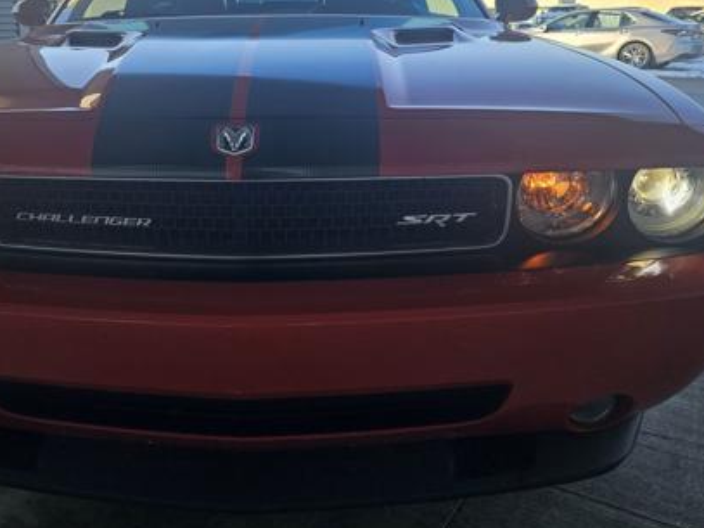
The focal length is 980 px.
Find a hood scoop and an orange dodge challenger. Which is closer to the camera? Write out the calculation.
Hood scoop: at (417, 38), depth ≈ 243.6 cm
Orange dodge challenger: at (263, 232), depth ≈ 176.3 cm
Comparison: 176.3 < 243.6
Closer to the camera: orange dodge challenger
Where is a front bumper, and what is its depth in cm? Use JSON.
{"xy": [263, 338], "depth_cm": 167.0}
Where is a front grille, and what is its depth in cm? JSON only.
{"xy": [244, 411], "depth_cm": 178.2}
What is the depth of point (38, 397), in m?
1.838
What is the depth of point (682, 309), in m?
1.749
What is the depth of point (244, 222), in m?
1.757
